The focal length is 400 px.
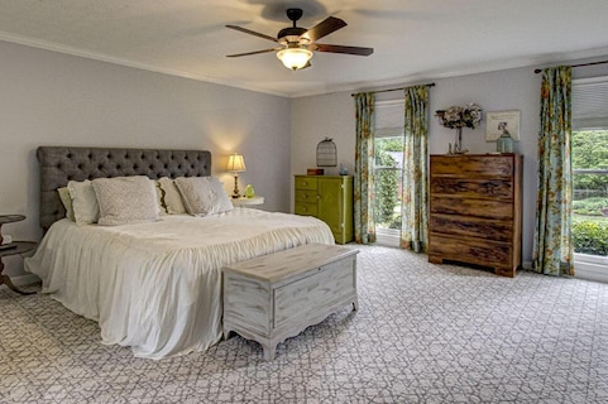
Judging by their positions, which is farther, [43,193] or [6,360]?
[43,193]

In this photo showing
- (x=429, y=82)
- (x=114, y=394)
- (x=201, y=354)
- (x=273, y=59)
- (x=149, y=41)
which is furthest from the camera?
(x=429, y=82)

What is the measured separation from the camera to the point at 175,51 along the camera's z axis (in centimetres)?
424

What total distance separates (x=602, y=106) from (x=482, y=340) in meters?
3.23

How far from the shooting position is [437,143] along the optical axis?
5.72 m

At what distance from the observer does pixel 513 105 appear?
5.10m

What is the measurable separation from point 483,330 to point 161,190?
3.54 meters

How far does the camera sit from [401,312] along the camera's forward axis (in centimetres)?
361

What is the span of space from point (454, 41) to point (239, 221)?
286cm

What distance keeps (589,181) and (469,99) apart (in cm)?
168

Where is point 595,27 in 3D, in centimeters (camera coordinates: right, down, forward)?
(264, -160, 376)

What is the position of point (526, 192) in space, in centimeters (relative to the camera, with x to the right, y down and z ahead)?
(273, -12, 511)

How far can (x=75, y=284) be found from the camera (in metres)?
3.37

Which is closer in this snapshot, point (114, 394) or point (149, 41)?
point (114, 394)

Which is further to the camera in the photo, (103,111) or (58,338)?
(103,111)

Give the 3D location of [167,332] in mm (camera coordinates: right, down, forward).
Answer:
(-939, 894, 2694)

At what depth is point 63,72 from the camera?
4081 mm

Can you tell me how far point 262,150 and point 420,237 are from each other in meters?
2.82

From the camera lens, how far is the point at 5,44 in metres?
3.65

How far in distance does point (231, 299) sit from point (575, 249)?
427 cm

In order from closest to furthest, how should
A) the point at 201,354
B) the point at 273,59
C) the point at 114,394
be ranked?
1. the point at 114,394
2. the point at 201,354
3. the point at 273,59

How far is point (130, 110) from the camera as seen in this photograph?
4.70 m

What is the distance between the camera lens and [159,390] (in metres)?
2.28
